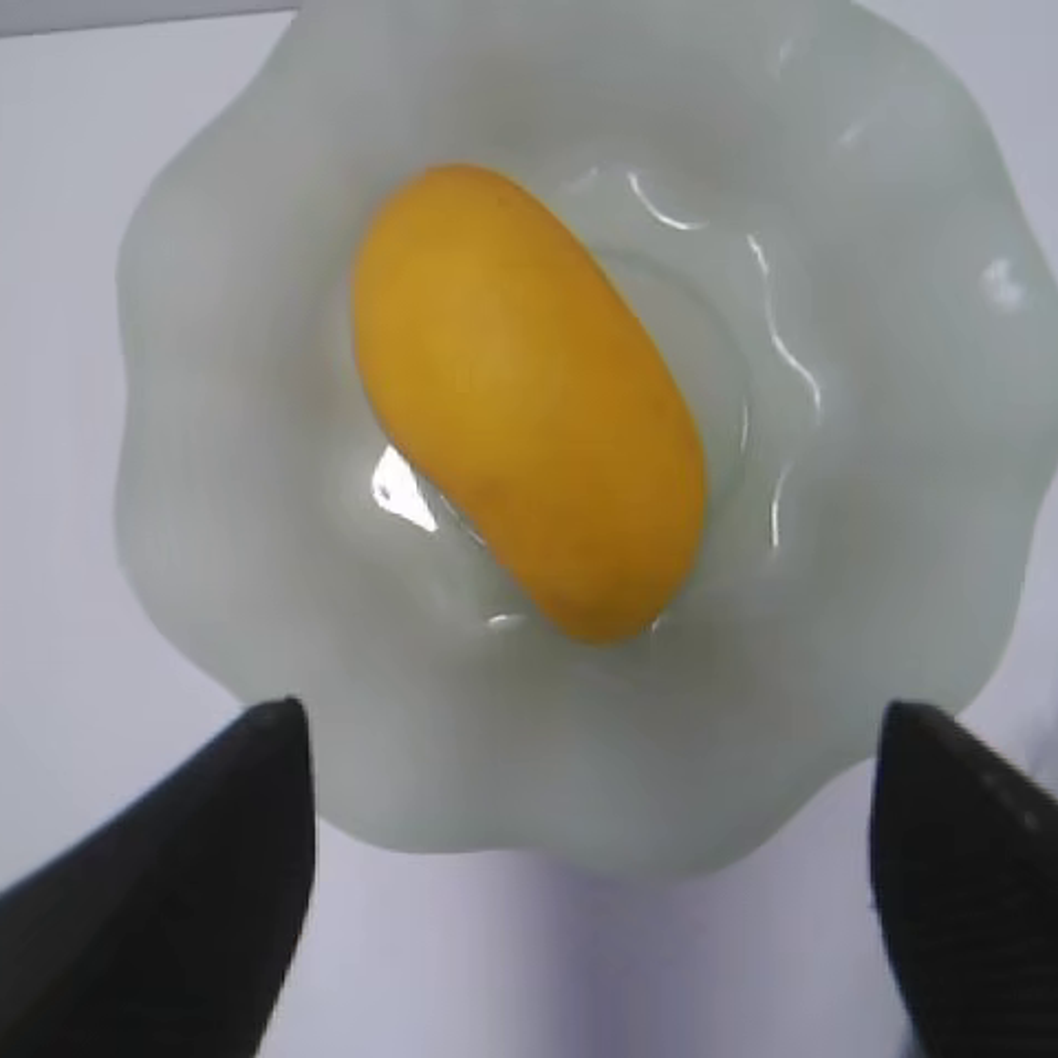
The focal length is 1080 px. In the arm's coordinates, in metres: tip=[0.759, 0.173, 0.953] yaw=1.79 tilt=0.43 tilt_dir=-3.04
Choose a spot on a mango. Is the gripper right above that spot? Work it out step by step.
Mango: pixel (514, 375)
Going straight down, the gripper lands at: (543, 665)
Offset right in the picture ~ -0.009 m
Offset up in the picture ~ 0.067 m
Picture right, in the arm's axes = (cos(yaw), sin(yaw)) = (cos(1.79), sin(1.79)) = (-0.217, 0.976)
Picture up, in the arm's axes = (-sin(yaw), cos(yaw)) = (-0.976, -0.217)
Move = offset right * picture right + offset up * picture up = -0.009 * (-0.217, 0.976) + 0.067 * (-0.976, -0.217) = (-0.063, -0.023) m
Goal = tip + move = (0.759, 0.173) + (-0.063, -0.023) = (0.696, 0.150) m
Length of the move = sqrt((-0.063)**2 + (-0.023)**2) = 0.067 m
Lined up (within 0.02 m)? 0.067 >= 0.02, so no
